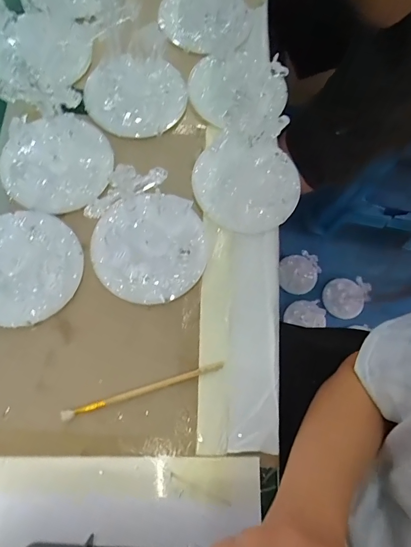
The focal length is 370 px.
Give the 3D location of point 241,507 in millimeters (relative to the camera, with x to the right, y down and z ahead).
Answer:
(34, 224, 357)

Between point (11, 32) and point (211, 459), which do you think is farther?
point (11, 32)

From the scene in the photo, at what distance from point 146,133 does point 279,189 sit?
18.2 centimetres

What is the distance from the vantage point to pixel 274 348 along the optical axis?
1.344 ft

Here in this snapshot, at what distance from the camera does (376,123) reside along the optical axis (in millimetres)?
1011

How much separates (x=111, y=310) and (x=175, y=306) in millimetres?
69

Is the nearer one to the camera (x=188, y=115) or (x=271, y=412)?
(x=271, y=412)

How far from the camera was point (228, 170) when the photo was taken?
453 mm

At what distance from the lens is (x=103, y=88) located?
448 mm

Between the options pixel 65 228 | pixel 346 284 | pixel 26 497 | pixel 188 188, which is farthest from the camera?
pixel 346 284

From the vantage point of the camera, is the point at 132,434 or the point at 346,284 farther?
the point at 346,284

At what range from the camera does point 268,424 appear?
381mm

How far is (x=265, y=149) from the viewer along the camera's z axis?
1.507 ft

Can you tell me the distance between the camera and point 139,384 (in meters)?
0.385

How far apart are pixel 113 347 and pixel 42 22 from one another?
17.04 inches

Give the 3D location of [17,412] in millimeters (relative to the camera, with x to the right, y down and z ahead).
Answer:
(-186, 137, 370)

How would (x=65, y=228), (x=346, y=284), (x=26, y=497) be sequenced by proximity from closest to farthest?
(x=26, y=497) → (x=65, y=228) → (x=346, y=284)

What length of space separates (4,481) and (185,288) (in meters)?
0.254

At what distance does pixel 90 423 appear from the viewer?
373 millimetres

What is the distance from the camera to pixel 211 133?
0.477m

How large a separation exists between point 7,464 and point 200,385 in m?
0.199

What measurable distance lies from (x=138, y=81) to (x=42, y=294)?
0.284 m

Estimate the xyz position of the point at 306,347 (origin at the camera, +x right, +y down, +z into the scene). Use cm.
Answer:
(16.9, 12.3, 62.3)
